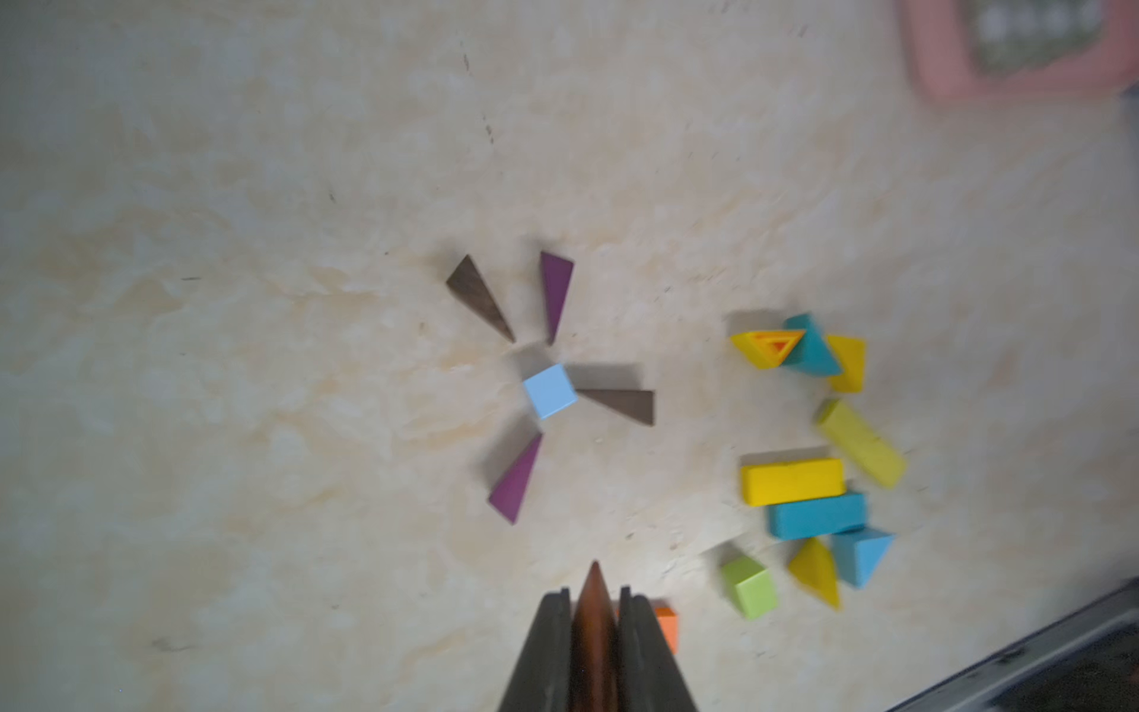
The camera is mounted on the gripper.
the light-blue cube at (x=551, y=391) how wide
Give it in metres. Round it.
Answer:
The light-blue cube at (x=551, y=391) is approximately 0.03 m in width.
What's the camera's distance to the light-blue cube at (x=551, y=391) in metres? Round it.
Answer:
From the viewpoint of this photo, the light-blue cube at (x=551, y=391) is 0.29 m away.
